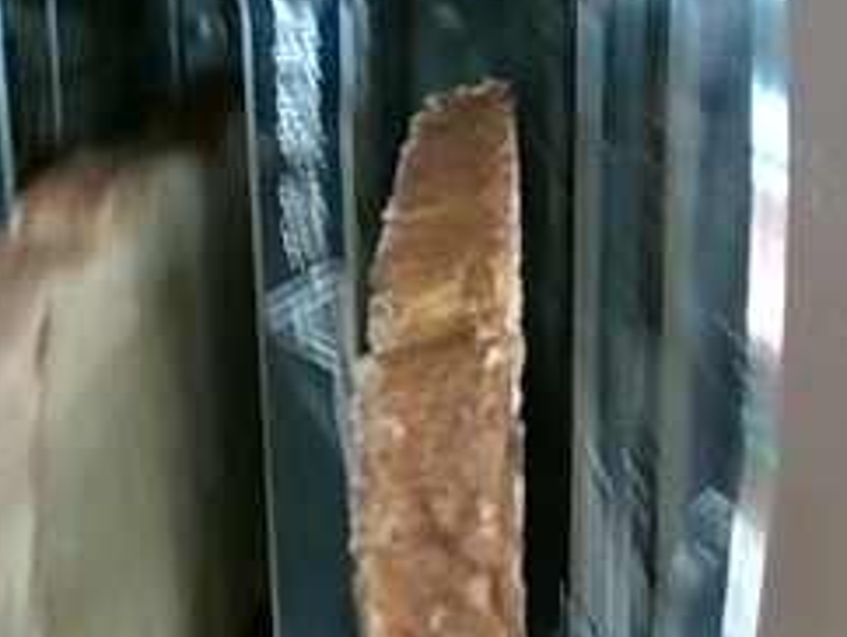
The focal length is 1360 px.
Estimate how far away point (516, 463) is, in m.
0.12
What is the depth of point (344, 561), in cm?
22.5
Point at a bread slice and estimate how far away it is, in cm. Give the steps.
Location: (446, 474)
Endpoints: (354, 568), (522, 576)
Span in pixels = sqrt((522 - 354)^2 + (576 - 568)^2) = 168 px
Physical span: about 1.5 cm
Depth = focal length * physical span / span in pixels = 1360 * 1.5 / 168 = 12.1 cm
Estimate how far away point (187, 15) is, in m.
0.22
